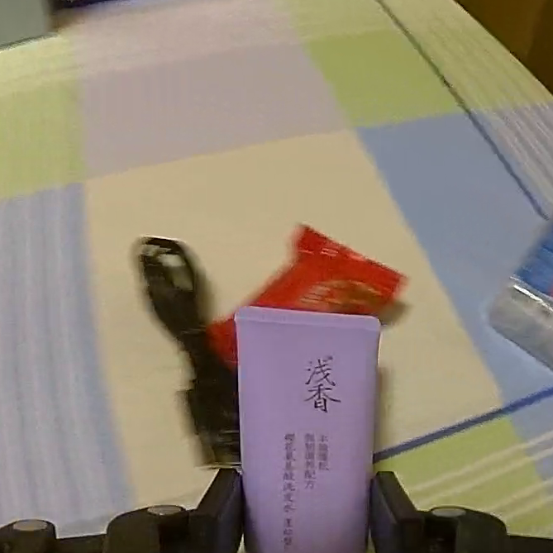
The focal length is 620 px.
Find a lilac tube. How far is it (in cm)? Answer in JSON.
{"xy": [304, 367], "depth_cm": 12.4}
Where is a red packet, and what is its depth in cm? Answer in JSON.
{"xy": [326, 278], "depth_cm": 23.1}
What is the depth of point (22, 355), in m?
0.230
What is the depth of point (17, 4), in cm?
32.6
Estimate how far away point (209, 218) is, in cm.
27.8
